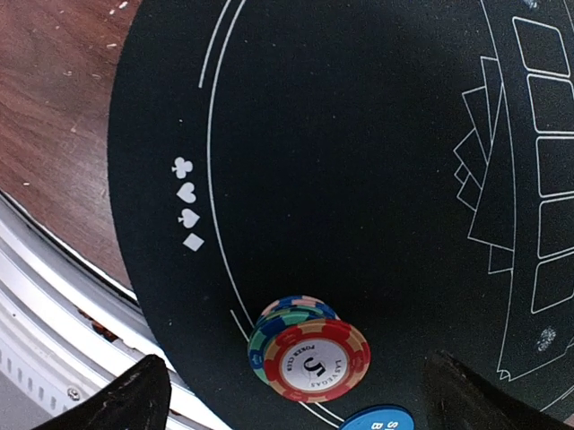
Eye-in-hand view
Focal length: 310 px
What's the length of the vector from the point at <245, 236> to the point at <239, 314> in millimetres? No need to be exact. The distance of the point at <245, 236> from the point at <239, 314> is about 37 millimeters.
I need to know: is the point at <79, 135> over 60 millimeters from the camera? yes
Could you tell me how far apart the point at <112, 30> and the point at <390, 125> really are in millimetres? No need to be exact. The actual distance between the point at <112, 30> and the point at <390, 125> is close to 144 millimeters.
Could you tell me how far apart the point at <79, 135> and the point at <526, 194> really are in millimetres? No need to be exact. The estimated distance from the point at <526, 194> to the point at <79, 135> is 232 millimeters.
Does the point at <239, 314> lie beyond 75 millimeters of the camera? yes
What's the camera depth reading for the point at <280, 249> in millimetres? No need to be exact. The scene depth at the point at <280, 249> is 129 millimeters.
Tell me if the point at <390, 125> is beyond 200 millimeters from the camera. no
